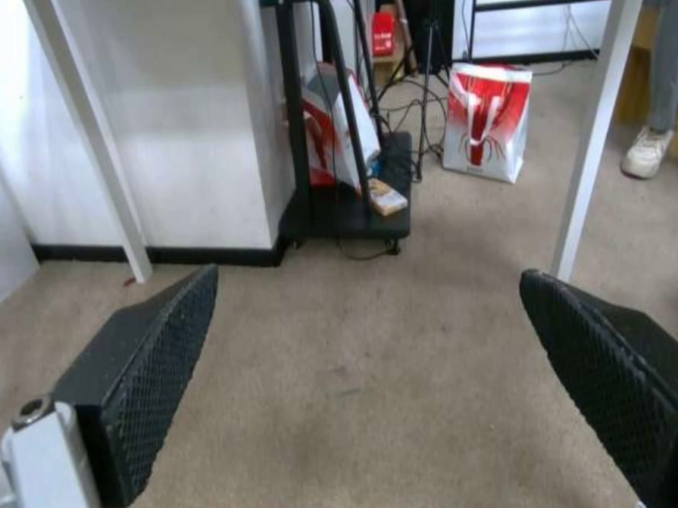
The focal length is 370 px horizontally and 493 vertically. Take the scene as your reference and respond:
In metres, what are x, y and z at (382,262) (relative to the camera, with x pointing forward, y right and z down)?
(1.130, 0.133, 0.022)

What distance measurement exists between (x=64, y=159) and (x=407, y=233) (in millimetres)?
1069

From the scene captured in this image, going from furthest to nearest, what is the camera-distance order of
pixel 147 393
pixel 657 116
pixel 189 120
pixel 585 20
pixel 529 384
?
1. pixel 585 20
2. pixel 657 116
3. pixel 189 120
4. pixel 529 384
5. pixel 147 393

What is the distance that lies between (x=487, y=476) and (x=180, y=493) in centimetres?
55.7

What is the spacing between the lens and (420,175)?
1483 millimetres

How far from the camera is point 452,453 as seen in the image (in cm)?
68.2

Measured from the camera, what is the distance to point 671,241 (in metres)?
1.082

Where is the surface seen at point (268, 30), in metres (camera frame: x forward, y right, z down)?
(1.063, -0.203, -0.482)

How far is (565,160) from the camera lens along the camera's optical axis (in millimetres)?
1522

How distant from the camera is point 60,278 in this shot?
4.005 feet

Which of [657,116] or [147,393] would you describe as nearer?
[147,393]

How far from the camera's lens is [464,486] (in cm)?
63.2

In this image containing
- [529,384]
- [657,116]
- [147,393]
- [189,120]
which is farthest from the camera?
[657,116]

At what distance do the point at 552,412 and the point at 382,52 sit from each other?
2.066 m

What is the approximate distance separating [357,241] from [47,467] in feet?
3.840

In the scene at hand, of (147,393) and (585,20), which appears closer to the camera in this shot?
(147,393)

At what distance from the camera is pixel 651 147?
1362 millimetres

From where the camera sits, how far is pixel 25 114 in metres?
1.078

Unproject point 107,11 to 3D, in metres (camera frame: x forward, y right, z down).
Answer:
(0.917, -0.581, -0.456)

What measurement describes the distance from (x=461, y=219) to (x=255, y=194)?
2.266 feet

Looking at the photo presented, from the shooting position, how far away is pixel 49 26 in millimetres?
853

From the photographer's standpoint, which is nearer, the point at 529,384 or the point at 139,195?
the point at 529,384

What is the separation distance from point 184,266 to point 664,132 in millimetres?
1754
